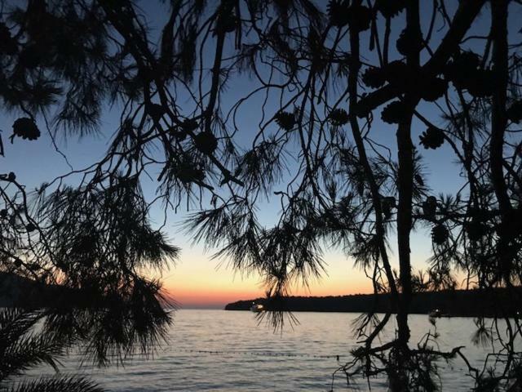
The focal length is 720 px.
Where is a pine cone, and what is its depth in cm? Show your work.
Pixel: (462, 69)
Edge pixels: (453, 85), (473, 53)
Size in pixels = √((473 − 453)² + (85 − 53)²) = 38 px
True size ≈ 6.5 cm
Distance from the camera = focal length × true size / size in pixels = 720 × 6.5 / 38 = 123.2 cm
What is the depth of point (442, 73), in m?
1.276
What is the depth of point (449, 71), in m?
1.259
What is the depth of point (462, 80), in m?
1.241
